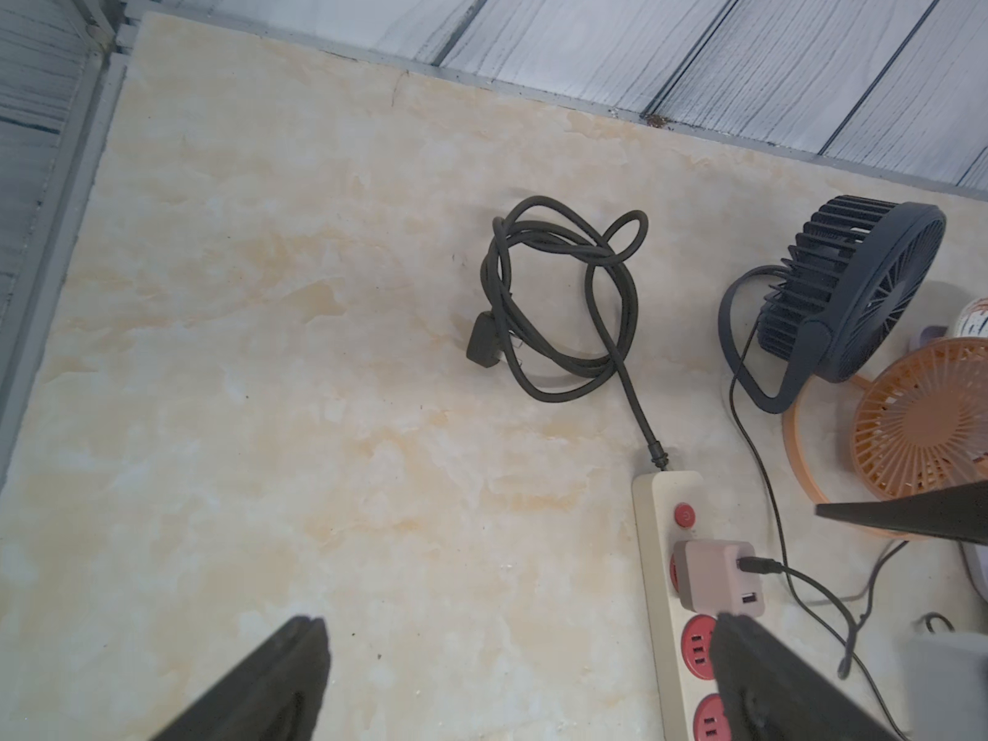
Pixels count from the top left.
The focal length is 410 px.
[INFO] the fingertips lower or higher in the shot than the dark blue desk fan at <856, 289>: lower
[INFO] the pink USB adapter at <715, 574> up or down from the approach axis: down
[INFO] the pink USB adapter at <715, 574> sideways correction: right 127 millimetres
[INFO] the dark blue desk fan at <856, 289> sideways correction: right 228 millimetres
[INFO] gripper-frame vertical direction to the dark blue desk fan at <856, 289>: up
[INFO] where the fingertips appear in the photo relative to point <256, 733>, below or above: above
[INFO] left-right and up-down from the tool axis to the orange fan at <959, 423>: right 312 millimetres / down 59 millimetres
